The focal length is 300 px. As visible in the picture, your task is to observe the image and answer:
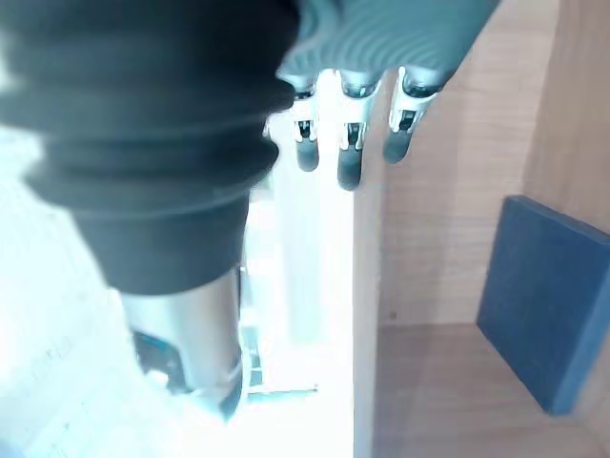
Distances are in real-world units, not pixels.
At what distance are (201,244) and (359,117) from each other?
0.107 meters

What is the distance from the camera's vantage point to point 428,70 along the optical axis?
0.090m

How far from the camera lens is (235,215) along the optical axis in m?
0.067

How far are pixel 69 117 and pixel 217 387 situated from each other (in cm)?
6.9

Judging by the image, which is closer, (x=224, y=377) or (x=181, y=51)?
(x=181, y=51)

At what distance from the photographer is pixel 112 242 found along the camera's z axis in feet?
0.196

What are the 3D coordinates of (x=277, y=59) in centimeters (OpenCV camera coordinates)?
(-0.3, -3.6, 6.0)

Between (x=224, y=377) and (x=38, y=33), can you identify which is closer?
(x=38, y=33)

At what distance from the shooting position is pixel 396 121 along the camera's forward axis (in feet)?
0.440

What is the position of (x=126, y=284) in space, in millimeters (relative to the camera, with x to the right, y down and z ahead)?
(-36, 9, 66)

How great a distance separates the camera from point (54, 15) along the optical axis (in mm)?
40

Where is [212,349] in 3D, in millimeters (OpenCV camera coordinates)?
(-20, 27, 76)

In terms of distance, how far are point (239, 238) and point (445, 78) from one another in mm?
87

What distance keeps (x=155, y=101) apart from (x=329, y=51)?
4.8 cm

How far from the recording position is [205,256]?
0.215 ft

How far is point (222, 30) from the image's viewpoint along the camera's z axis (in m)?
0.048

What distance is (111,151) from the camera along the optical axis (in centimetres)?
5.1

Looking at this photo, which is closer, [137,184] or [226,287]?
[137,184]

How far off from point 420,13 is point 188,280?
7.8 centimetres

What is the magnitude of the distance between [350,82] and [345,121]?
0.025 m

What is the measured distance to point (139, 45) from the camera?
0.043m
